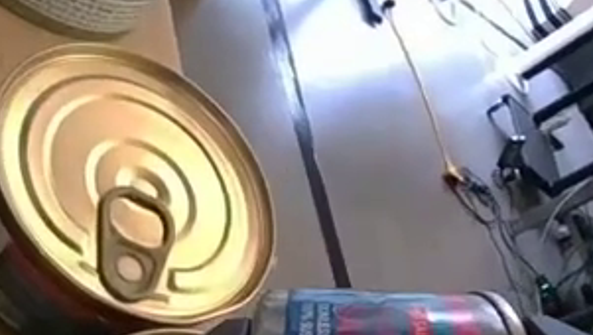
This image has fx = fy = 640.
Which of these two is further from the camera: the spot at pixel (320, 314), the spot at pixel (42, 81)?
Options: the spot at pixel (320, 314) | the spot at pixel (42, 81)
the spot at pixel (42, 81)
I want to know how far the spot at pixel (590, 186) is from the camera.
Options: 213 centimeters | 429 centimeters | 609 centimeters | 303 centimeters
303 centimeters
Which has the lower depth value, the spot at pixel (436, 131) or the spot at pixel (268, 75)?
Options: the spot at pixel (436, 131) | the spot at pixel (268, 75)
the spot at pixel (268, 75)
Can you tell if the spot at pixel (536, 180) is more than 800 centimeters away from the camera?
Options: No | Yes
No
